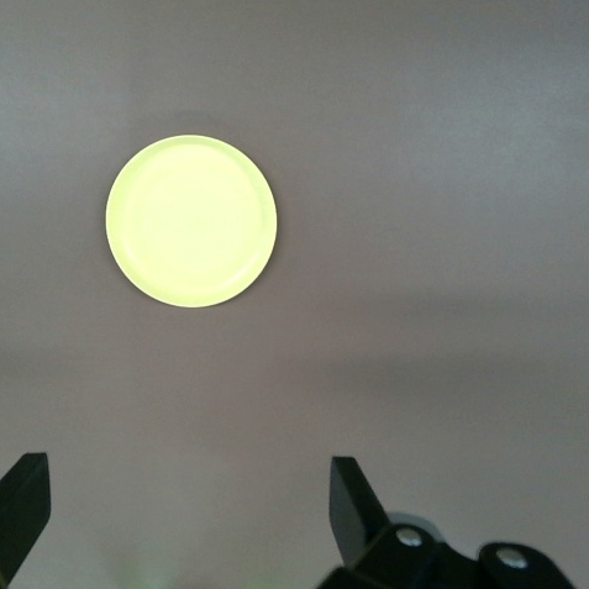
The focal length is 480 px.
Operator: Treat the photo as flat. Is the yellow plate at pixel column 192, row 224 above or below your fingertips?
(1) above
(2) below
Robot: 1
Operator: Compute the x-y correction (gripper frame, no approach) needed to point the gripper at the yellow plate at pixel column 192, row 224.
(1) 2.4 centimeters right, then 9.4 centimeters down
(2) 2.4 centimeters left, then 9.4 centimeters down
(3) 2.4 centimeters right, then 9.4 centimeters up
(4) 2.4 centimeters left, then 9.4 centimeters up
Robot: 4
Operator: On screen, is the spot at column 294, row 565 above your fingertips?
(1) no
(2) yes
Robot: 1
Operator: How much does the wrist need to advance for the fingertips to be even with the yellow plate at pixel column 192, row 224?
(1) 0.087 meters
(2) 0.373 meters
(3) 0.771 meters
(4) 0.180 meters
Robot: 2
